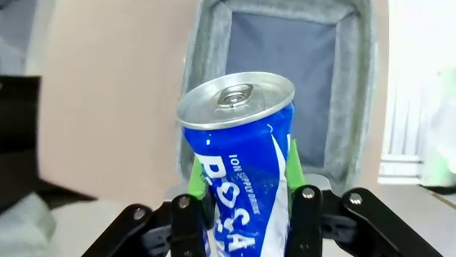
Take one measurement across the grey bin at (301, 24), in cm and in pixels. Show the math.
True size ≈ 23.0 cm
Opposite edges: (188, 48), (371, 93)
Size in the image = √((371 - 188)² + (93 - 48)²) = 188 px
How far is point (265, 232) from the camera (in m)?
0.119
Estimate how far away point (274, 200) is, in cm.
11.8
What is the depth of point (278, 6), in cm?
42.2
